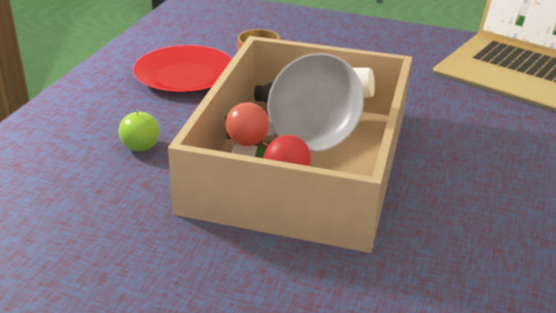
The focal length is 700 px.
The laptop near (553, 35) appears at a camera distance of 1.5 meters.
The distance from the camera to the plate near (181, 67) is 1.5 meters.
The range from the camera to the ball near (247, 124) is 1.0 meters.
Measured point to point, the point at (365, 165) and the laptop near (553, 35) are 0.6 meters apart.
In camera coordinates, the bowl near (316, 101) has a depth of 1.1 meters.
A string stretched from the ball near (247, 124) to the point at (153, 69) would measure 0.5 meters.
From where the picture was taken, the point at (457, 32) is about 1.6 meters away.
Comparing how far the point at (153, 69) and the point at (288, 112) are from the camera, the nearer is the point at (288, 112).
